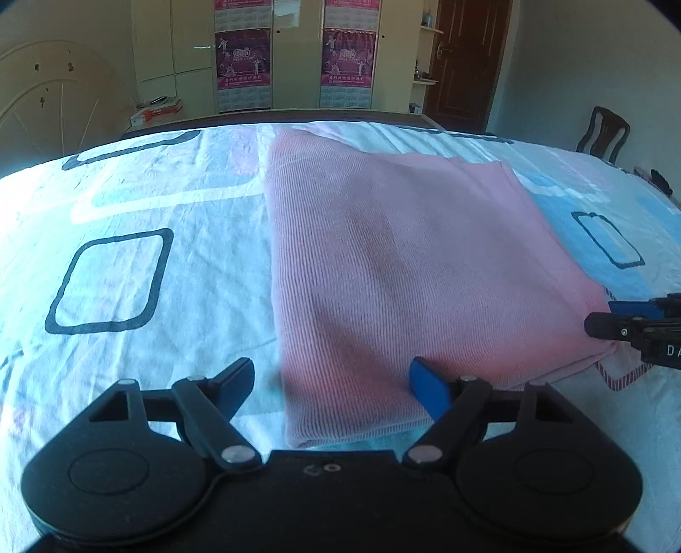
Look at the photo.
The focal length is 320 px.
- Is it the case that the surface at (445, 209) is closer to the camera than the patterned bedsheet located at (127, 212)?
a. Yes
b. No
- a
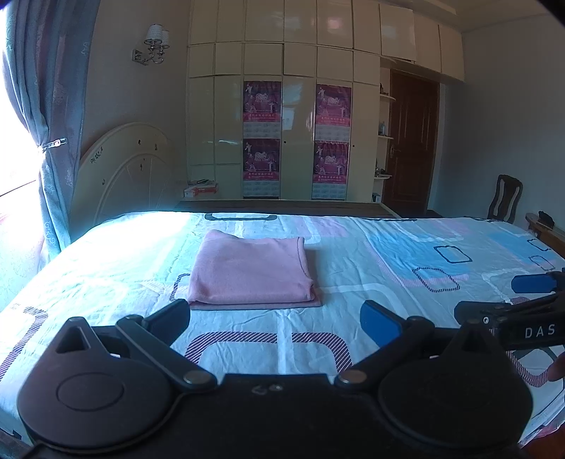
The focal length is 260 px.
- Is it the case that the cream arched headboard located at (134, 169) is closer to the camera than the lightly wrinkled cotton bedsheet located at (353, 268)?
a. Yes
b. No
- b
